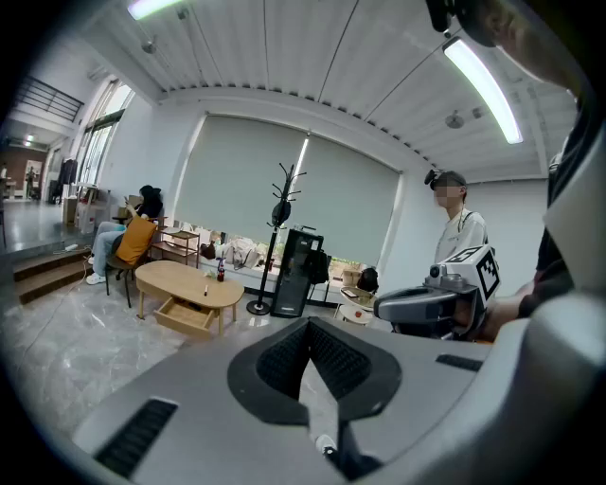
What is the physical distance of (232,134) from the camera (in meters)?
1.75

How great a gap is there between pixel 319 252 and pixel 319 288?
2.396ft

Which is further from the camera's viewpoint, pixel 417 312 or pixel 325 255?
pixel 325 255

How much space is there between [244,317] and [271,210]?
1.44m

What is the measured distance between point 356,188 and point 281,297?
6.296 ft

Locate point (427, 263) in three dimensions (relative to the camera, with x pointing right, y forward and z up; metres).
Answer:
(1.977, 1.904, -0.334)

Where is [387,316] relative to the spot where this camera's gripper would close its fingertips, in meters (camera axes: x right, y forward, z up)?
(0.092, 0.040, -0.037)

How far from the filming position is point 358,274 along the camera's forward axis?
2.18 m

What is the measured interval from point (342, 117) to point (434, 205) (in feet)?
6.98

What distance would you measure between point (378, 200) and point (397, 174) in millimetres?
671

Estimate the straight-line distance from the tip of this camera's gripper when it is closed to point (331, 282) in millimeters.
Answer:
2154

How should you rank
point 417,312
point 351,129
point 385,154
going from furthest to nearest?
point 385,154 > point 351,129 > point 417,312

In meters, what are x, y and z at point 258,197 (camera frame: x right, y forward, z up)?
(-0.680, 1.955, 0.664)

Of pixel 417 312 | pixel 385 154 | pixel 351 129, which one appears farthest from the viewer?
pixel 385 154

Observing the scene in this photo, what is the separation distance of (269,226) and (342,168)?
1.43 meters

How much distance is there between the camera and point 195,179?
1777mm

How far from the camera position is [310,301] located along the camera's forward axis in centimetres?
203.6

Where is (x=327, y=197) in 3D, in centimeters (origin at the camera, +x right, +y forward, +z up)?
(31.4, 205.5, 68.4)

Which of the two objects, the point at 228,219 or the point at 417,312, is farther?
the point at 228,219

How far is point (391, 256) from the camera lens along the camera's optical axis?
2094mm

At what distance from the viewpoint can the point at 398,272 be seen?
1.96m

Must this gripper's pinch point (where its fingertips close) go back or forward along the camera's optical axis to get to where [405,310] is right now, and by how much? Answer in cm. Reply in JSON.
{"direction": "forward", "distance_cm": 3.1}

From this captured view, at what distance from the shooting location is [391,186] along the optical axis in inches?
85.80

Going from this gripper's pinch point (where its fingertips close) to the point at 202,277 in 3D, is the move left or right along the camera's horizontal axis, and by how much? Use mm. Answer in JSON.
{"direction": "left", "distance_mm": 965}

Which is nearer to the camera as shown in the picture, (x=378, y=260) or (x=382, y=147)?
(x=382, y=147)

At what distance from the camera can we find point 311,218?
6.776 feet

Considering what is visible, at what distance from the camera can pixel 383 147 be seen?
5.875 feet
